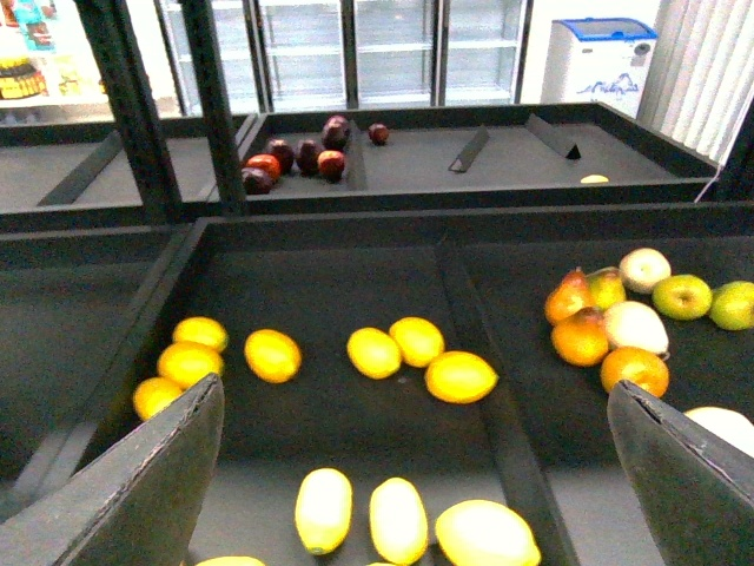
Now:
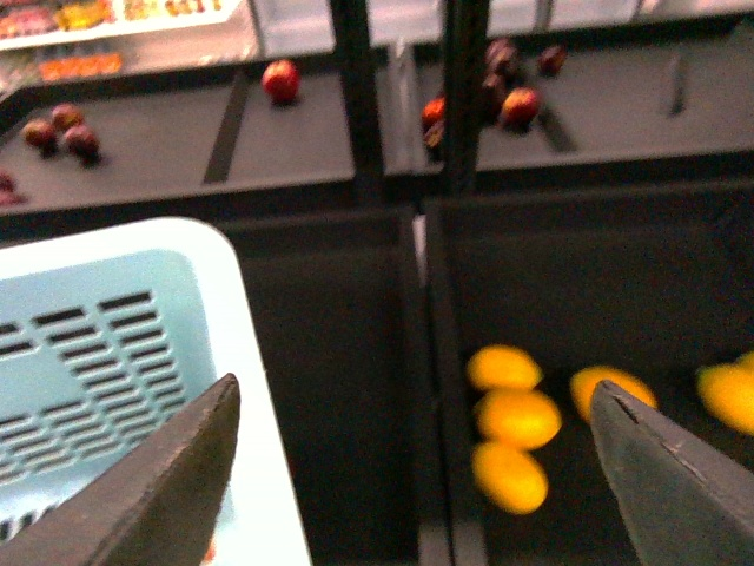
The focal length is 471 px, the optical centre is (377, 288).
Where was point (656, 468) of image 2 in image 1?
on the gripper
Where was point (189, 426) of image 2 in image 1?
on the gripper
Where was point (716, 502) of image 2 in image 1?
on the gripper
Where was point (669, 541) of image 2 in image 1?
on the gripper
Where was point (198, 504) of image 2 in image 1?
on the gripper
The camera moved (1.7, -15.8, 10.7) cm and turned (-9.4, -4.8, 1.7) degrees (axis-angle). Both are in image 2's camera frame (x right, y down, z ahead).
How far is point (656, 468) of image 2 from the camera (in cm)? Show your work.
Same point in image 1: it moves with the camera, so can't triangulate
Depth by eye ≈ 7.9 cm
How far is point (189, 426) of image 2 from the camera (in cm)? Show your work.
Same point in image 1: it moves with the camera, so can't triangulate
Depth by eye ≈ 7.9 cm
